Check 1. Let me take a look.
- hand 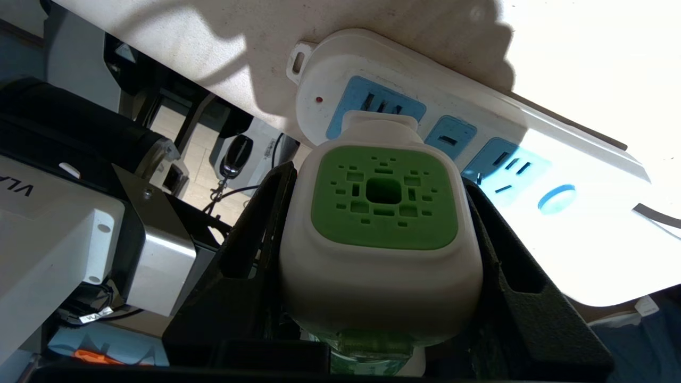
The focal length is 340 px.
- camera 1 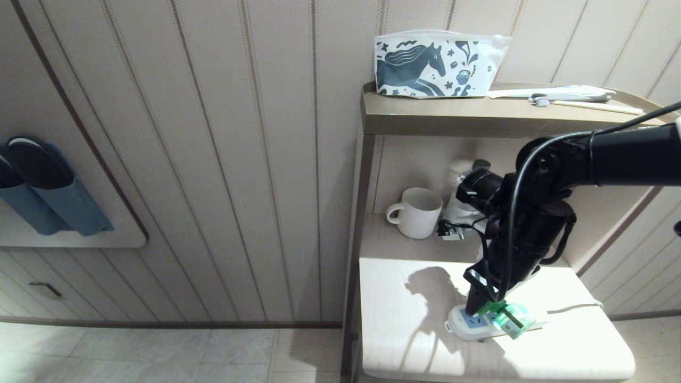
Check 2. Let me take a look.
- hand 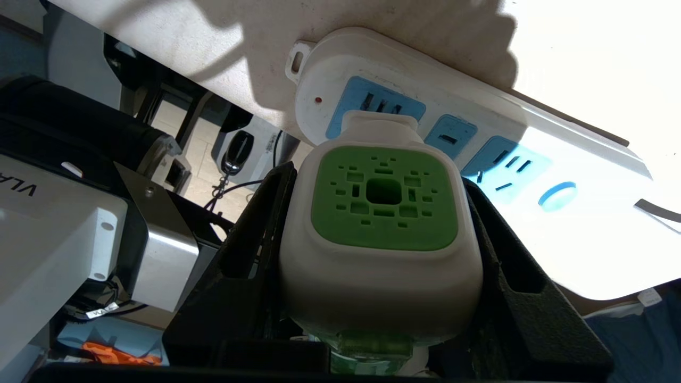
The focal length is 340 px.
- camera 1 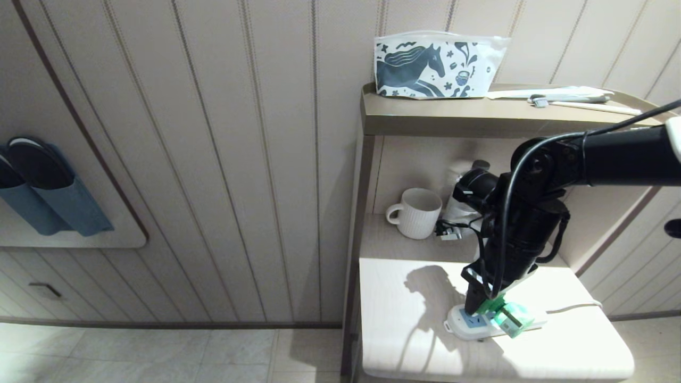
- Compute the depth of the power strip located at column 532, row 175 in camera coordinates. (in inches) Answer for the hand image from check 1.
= 6.9
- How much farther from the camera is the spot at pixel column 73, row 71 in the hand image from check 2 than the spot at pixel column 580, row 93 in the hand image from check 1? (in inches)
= 21.4
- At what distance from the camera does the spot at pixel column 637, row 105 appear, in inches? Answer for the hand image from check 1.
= 6.6
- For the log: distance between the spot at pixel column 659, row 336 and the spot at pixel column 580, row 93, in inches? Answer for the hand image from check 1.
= 45.9
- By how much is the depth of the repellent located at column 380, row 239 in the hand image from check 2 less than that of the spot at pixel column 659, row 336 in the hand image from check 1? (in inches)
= 34.0
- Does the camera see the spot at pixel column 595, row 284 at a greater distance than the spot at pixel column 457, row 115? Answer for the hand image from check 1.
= yes
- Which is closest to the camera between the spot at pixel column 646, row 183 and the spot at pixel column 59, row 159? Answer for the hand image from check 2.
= spot at pixel column 646, row 183
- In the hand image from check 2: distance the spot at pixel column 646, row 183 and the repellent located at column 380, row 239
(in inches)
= 6.6
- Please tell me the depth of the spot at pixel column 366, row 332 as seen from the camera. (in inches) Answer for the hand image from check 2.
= 3.1
